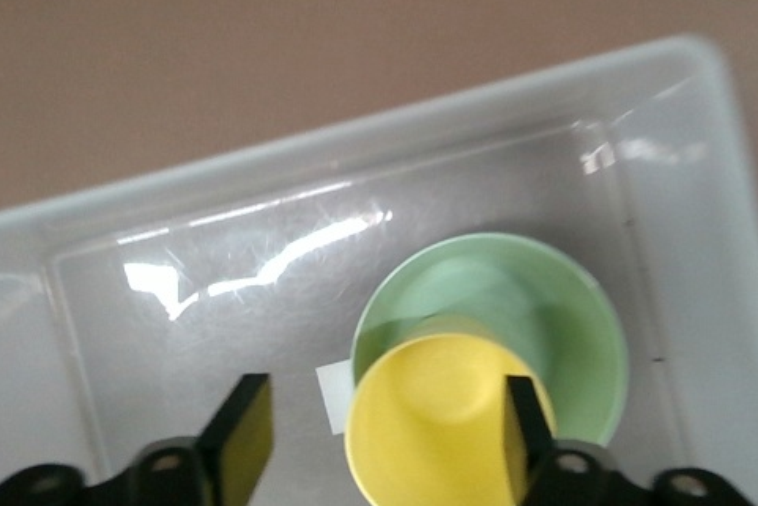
the cup near [429, 457] observed depth - 267 millimeters
gripper lateral delta to the cup near [429, 457] - right 12 millimeters
wrist cam up-down from the gripper's centerline to the cup near [429, 457] - down 61 millimeters
